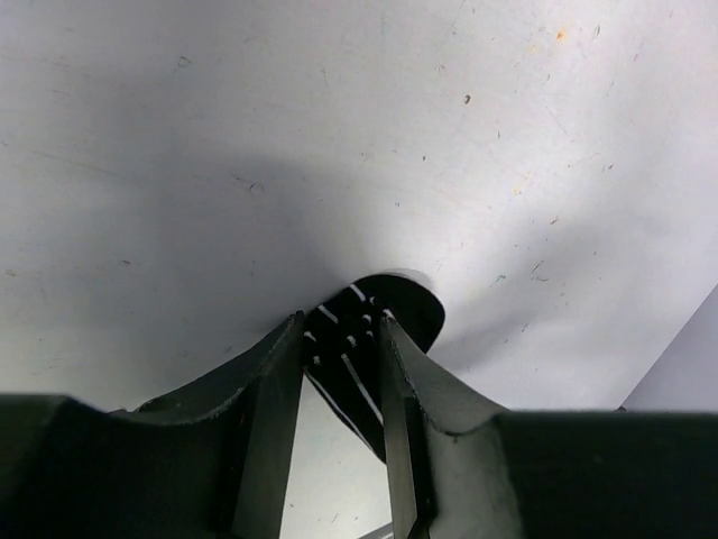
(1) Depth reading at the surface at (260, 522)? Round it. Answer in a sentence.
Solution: It's 0.09m away.
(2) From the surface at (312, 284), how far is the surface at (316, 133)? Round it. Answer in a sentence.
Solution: I get 0.05m.
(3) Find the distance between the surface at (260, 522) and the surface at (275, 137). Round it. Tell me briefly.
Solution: Looks like 0.09m.
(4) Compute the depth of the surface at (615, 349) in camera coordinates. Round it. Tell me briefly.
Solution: 0.43m, roughly.
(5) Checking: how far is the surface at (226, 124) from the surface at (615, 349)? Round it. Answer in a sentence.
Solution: I get 0.45m.
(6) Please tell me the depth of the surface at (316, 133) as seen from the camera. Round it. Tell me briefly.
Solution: Depth: 0.12m.
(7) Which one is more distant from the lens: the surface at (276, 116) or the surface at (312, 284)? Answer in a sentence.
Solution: The surface at (312, 284) is more distant.
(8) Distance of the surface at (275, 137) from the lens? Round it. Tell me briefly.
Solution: 0.11m from the camera.
